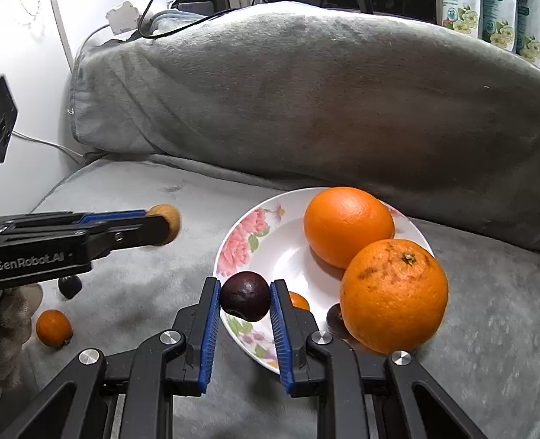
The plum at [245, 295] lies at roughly 109 millimeters from the camera.
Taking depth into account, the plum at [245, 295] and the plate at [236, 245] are 113 millimeters apart.
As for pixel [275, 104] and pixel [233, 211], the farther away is pixel [233, 211].
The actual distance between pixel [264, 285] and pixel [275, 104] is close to 184 millimeters.
